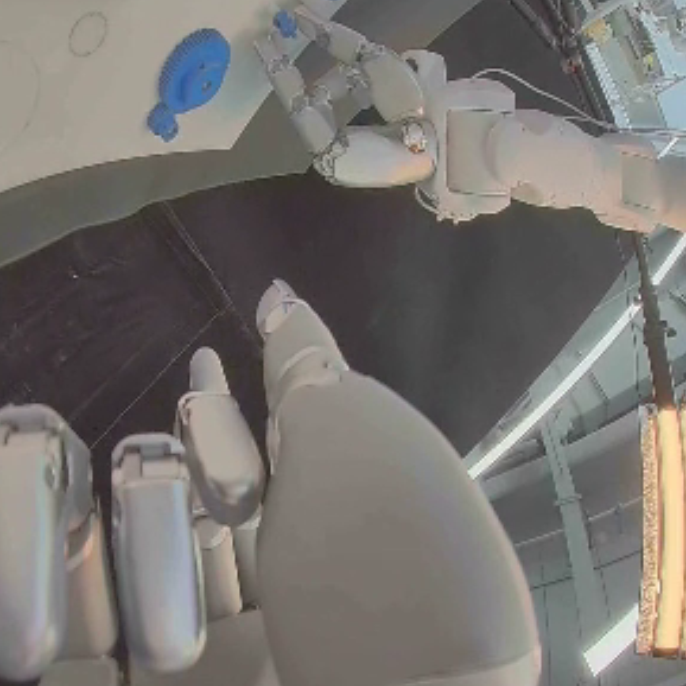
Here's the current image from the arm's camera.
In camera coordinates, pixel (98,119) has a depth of 167 mm.
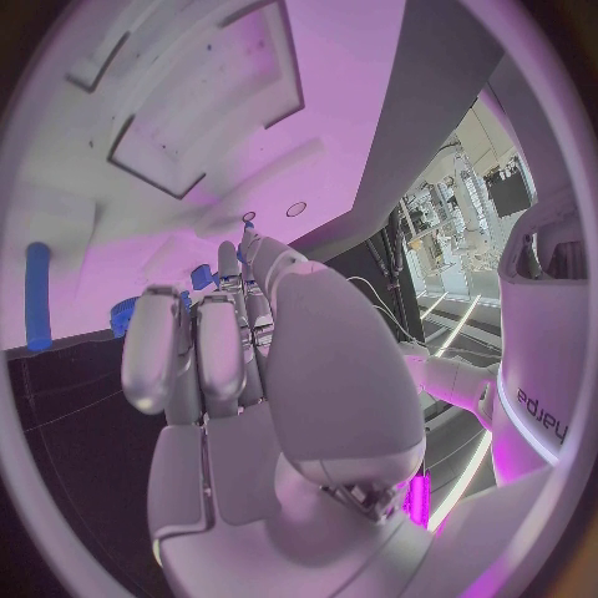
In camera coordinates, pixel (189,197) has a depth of 89 mm.
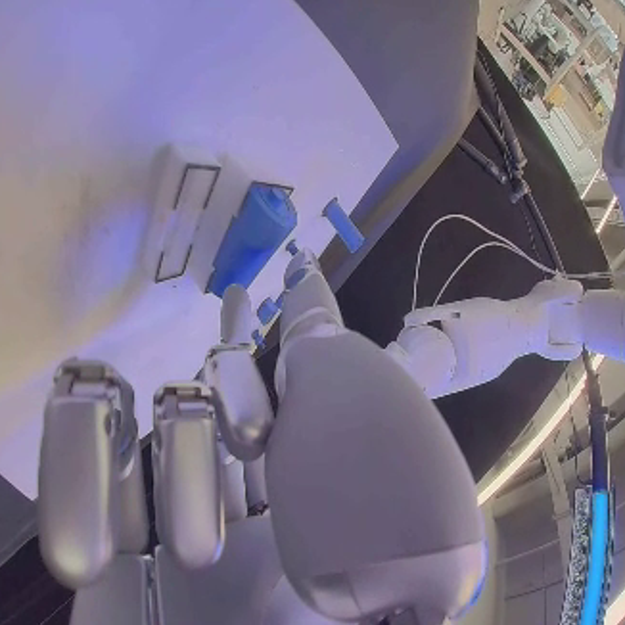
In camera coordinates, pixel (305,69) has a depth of 114 mm.
